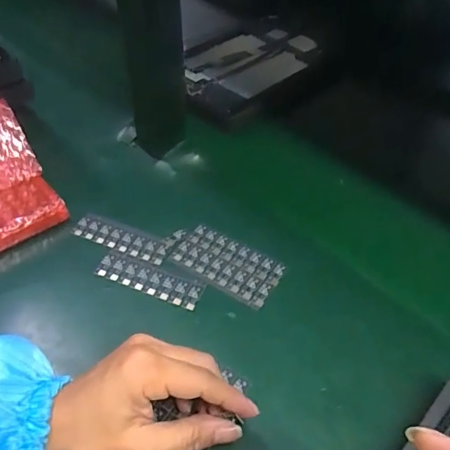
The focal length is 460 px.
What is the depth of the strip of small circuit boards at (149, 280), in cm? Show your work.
Endpoints: (100, 261), (199, 299)
Physical span ≈ 9.0 cm
Apparent span = √((199 - 100)² + (299 - 261)²) = 106 px
Distance = focal length × physical span / apparent span = 460 × 9.0 / 106 = 39.1 cm
